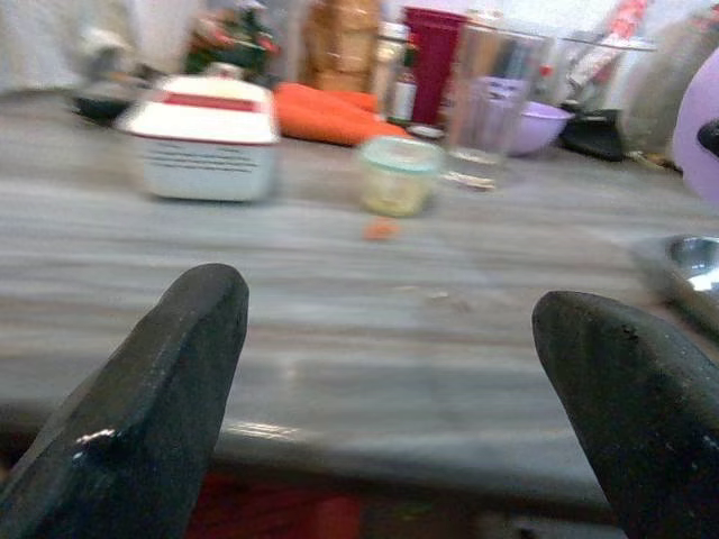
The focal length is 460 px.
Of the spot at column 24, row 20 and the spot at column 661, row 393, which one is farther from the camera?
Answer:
the spot at column 24, row 20
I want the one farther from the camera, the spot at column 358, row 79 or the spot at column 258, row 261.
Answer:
the spot at column 358, row 79
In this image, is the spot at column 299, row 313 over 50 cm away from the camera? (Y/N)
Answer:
N
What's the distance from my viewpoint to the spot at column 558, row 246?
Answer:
37.9 cm
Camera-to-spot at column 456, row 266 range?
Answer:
32.2 cm
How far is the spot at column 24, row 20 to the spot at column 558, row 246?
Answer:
82.3 cm
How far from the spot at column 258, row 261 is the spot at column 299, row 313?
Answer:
6.1 cm
